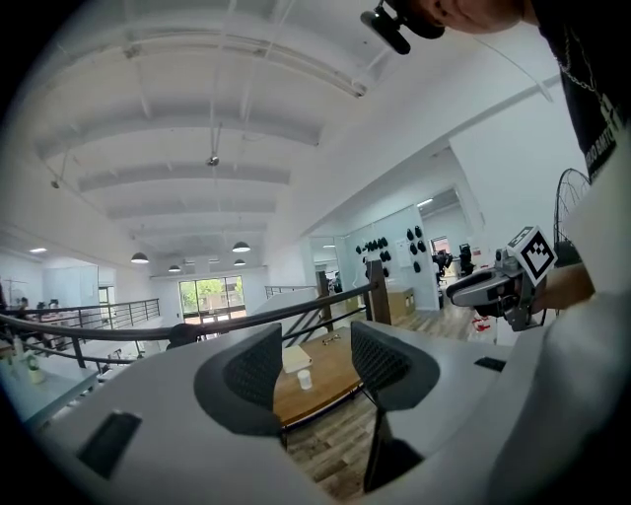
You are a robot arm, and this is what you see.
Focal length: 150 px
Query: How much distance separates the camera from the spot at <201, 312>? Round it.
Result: The spot at <201, 312> appears at a camera distance of 490 centimeters.
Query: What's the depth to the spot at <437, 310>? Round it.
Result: In camera coordinates, the spot at <437, 310> has a depth of 260 centimeters.
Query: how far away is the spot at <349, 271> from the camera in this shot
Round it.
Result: Looking through the camera, the spot at <349, 271> is about 477 centimeters away.
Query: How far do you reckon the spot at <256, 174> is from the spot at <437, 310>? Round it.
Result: Straight-line distance, the spot at <256, 174> to the spot at <437, 310>: 516 centimeters.
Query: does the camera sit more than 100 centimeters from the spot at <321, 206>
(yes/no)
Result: yes
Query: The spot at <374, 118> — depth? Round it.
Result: The spot at <374, 118> has a depth from the camera of 137 centimeters.
